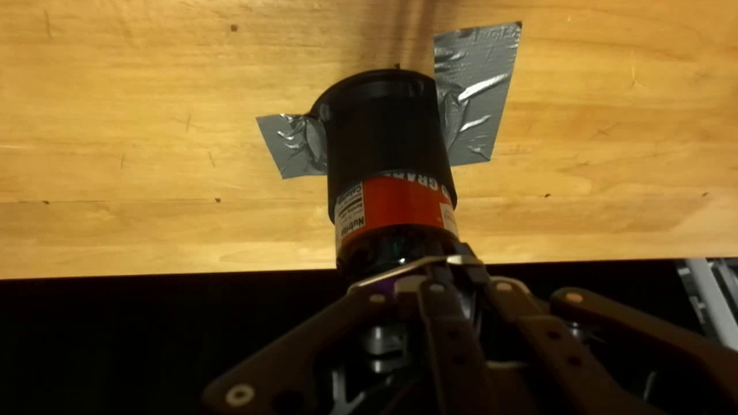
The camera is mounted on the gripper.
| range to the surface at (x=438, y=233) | 219mm |
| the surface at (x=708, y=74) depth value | 274mm |
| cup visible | yes |
